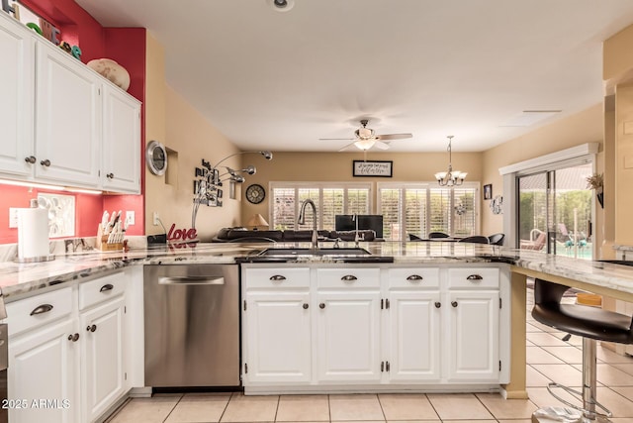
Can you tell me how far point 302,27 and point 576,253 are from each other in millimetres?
5197

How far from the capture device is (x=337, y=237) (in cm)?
541

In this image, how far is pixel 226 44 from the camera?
3129mm

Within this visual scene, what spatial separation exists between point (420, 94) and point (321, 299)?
10.8 feet

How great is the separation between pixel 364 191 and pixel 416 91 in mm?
4322

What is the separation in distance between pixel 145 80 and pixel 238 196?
5093 mm

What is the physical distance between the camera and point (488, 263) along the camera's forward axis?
222 centimetres

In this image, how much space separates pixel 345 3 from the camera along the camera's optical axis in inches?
99.6

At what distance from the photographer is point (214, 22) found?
9.14 feet

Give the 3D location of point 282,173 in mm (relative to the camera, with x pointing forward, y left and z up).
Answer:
(8438, 823, 906)

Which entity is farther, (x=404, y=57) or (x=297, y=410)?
(x=404, y=57)

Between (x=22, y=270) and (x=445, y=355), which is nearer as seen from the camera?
(x=22, y=270)

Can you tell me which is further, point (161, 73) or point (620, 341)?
point (161, 73)

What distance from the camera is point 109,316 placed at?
6.44 feet

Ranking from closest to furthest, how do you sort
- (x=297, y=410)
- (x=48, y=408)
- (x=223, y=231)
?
1. (x=48, y=408)
2. (x=297, y=410)
3. (x=223, y=231)

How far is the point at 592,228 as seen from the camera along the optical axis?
477cm

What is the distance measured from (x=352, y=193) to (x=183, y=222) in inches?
190

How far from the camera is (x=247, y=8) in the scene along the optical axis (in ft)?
8.51

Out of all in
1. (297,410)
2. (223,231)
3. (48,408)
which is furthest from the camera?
(223,231)

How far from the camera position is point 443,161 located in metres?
8.58

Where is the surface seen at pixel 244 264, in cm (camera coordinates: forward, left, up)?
(221, 45, -33)

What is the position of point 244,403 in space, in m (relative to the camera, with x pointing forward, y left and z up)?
(2.20, 0.45, -1.20)

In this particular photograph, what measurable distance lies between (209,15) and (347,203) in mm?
6178
